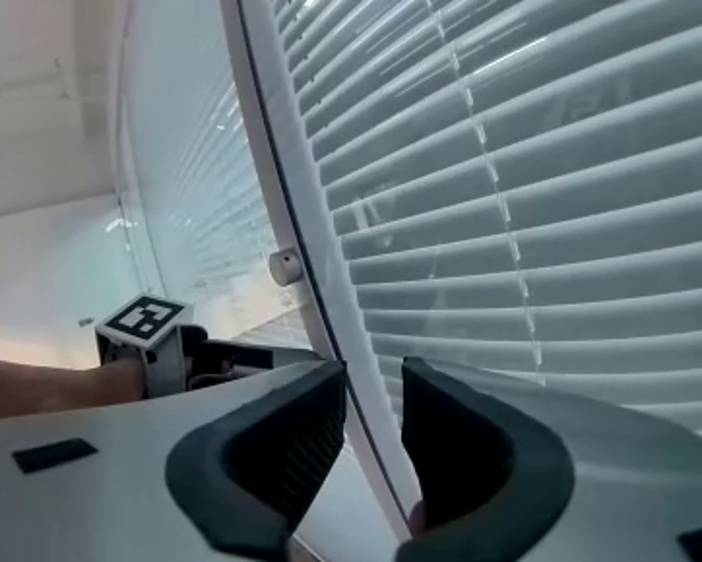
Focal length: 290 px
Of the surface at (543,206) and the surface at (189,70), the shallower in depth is the surface at (543,206).
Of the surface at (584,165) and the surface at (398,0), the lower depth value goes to the surface at (584,165).
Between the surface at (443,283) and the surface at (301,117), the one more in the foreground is the surface at (443,283).
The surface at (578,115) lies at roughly 95 millimetres from the camera.
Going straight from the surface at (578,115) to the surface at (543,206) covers 47 millimetres.
